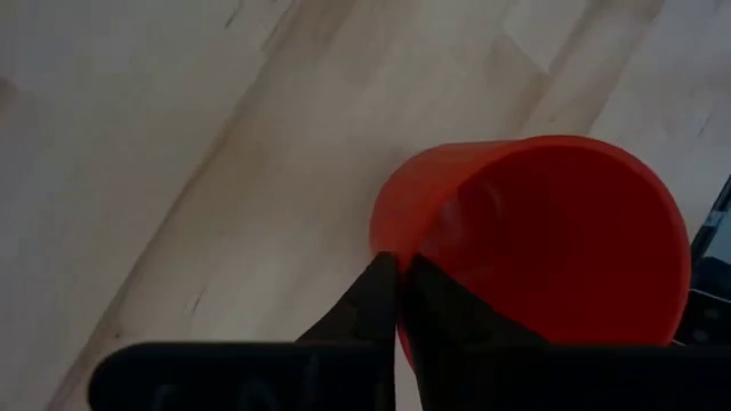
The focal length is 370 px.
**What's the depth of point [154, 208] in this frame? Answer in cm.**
16.1 cm.

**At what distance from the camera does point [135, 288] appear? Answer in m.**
Close to 0.163 m.

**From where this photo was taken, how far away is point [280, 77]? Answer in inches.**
It's about 6.7 in away.

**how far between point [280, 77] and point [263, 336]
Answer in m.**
Roughly 0.127 m.

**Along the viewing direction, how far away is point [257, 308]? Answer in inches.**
Roughly 7.2 in from the viewpoint.

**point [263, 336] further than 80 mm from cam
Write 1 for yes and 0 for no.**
1

